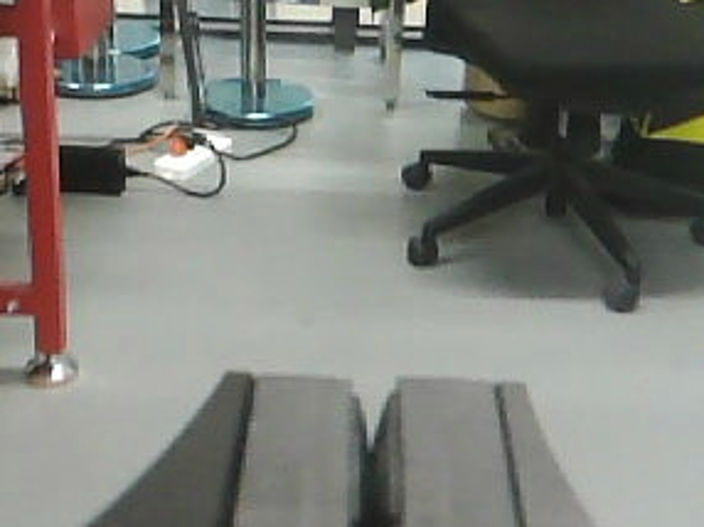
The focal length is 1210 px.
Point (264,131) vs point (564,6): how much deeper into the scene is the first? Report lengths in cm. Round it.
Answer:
Approx. 63 centimeters.
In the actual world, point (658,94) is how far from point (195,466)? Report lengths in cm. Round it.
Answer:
Approx. 193 centimeters.
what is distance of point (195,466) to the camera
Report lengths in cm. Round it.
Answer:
Approx. 10 centimeters.
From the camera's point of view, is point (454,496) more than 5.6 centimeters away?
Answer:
Yes.
